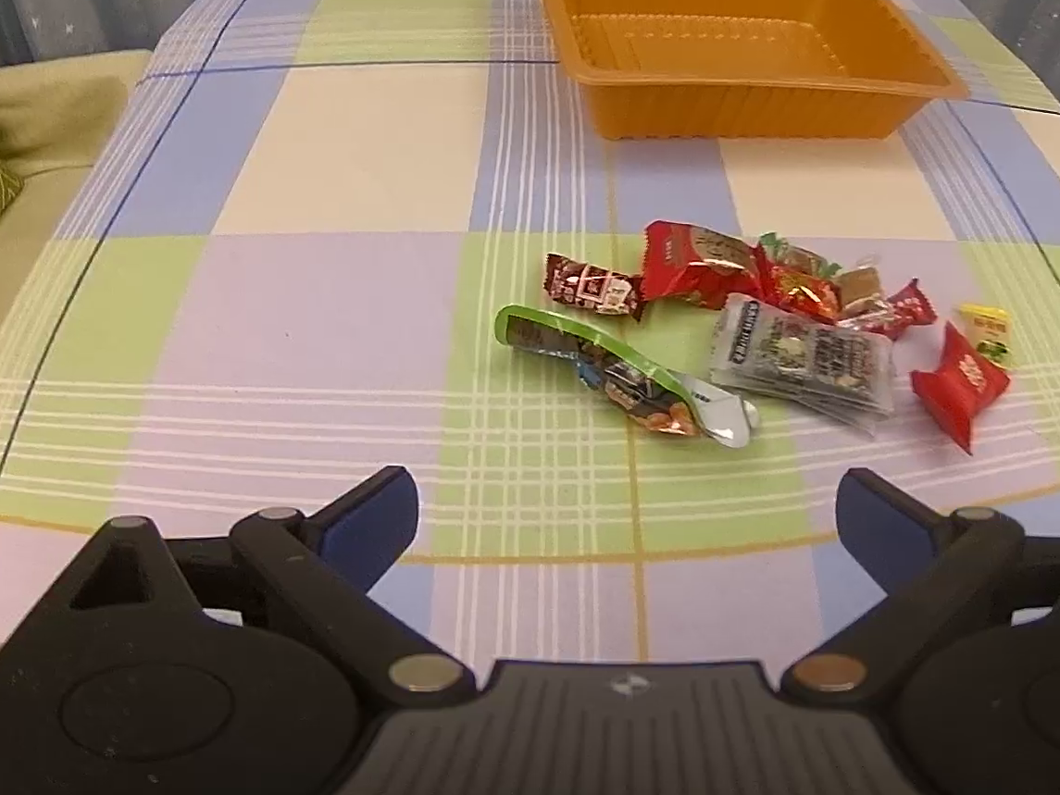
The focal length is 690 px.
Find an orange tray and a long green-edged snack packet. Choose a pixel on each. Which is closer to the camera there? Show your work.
Orange tray: at (679, 36), depth: about 50.5 cm
Long green-edged snack packet: at (664, 400), depth: about 27.1 cm
Depths: 27.1 < 50.5
Closer: long green-edged snack packet
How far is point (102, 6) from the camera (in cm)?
79.3
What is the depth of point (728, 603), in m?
0.24
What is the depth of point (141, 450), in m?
0.24
